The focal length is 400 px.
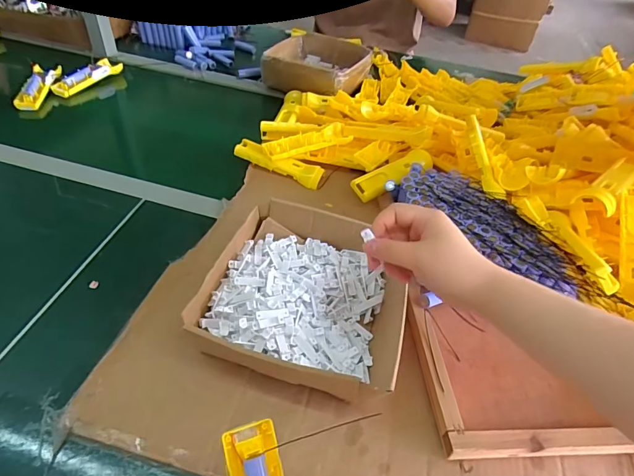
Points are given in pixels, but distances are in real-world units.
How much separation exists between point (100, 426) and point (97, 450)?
0.022 meters

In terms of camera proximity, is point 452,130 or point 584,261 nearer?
point 584,261

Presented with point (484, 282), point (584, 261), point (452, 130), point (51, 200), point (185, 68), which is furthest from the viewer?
point (185, 68)

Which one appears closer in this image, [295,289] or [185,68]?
[295,289]

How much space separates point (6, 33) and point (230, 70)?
58.6 centimetres

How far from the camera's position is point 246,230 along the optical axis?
1.782 feet

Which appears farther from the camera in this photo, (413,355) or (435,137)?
(435,137)

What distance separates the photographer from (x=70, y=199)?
626 millimetres

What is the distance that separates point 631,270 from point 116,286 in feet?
2.211

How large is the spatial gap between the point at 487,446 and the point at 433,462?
0.181 feet

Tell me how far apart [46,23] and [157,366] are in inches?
39.27

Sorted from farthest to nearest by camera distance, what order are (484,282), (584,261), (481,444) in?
(584,261) > (481,444) > (484,282)

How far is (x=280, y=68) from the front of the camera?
2.891ft

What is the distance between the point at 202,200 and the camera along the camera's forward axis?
0.650 m

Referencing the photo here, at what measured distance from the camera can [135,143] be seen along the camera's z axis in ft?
3.752

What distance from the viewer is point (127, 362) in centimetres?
45.1

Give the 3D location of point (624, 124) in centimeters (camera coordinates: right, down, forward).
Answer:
(54.3, -20.0, 71.0)

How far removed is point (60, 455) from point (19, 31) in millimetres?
1080

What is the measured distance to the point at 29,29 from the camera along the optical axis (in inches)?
39.53

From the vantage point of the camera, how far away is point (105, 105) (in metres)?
1.097

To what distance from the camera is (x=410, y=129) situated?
0.714 metres

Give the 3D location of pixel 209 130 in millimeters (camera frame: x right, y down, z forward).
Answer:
(-270, -270, 1012)

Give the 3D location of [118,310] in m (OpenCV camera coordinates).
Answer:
(-0.250, 0.092, 0.506)
